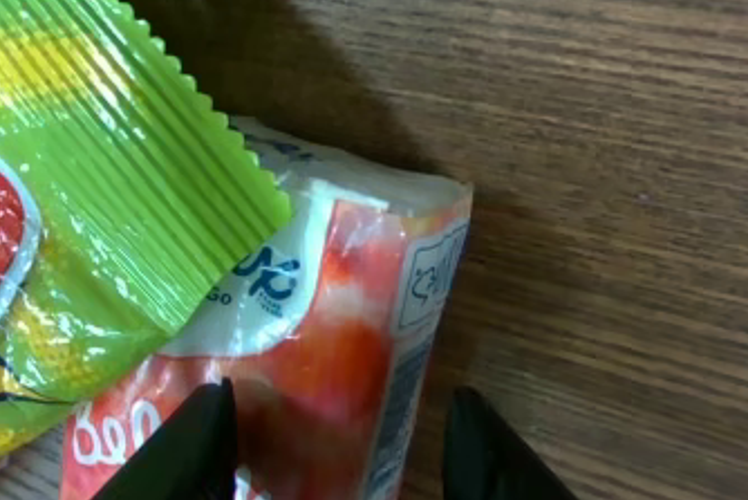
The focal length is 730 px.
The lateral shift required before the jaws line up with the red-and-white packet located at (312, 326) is 0.3 cm to the left.
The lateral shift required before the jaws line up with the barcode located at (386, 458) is 0.6 cm to the right.
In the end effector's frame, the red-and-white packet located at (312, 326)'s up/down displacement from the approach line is 1.7 cm up.
